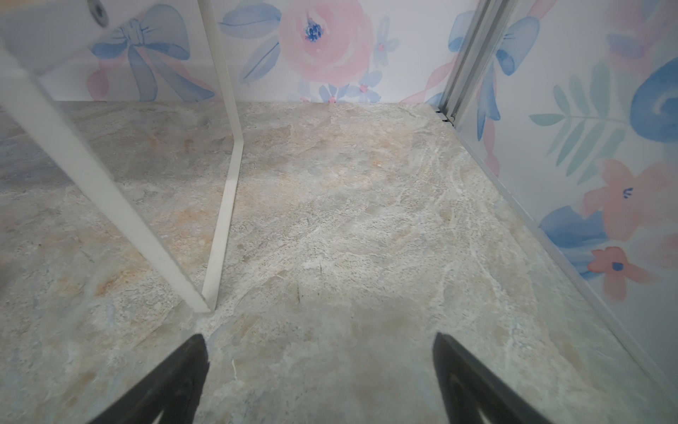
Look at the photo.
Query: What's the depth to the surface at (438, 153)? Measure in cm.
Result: That's 31.5 centimetres.
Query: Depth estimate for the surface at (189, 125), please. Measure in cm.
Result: I'd estimate 32.4 centimetres.
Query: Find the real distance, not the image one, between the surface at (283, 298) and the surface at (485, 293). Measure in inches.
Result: It comes to 6.5 inches.
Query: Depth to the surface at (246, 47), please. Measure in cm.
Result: It's roughly 35.8 centimetres from the lens.
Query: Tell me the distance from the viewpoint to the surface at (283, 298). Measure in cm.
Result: About 18.3 centimetres from the camera.
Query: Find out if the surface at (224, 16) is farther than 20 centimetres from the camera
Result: Yes
